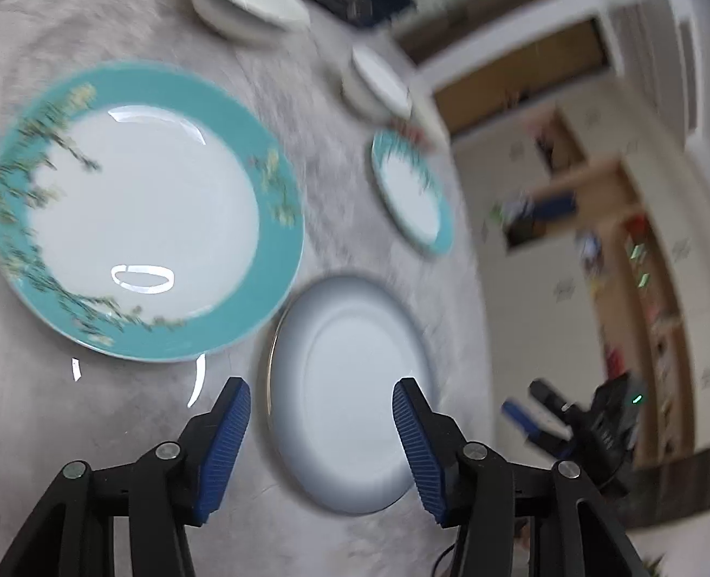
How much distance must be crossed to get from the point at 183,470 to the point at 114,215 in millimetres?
158

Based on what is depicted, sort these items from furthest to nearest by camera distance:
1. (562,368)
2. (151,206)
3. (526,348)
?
(526,348), (562,368), (151,206)

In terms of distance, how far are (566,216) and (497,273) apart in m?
0.830

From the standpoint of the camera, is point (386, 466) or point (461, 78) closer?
point (386, 466)

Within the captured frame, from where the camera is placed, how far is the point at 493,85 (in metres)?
2.525

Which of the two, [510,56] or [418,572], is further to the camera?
[510,56]

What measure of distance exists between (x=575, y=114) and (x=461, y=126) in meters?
1.225

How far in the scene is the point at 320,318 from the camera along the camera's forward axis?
0.825 feet

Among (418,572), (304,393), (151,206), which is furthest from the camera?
(418,572)

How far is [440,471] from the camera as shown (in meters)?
0.068

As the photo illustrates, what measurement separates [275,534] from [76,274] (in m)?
0.194

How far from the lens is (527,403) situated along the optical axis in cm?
202.1

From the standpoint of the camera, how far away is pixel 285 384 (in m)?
0.207

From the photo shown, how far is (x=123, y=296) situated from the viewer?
0.147 meters

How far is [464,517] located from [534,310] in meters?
2.510

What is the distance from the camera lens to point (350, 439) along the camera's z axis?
0.238m

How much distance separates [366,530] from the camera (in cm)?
22.1

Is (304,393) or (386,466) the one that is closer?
(304,393)

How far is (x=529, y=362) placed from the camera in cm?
211.4

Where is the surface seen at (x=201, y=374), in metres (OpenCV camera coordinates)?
(-0.085, 0.048, 0.169)

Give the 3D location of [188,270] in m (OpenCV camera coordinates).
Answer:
(-0.098, -0.012, 0.182)

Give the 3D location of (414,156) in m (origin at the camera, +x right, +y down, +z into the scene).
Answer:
(0.094, -0.200, 0.480)

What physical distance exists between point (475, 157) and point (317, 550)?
3.376 m
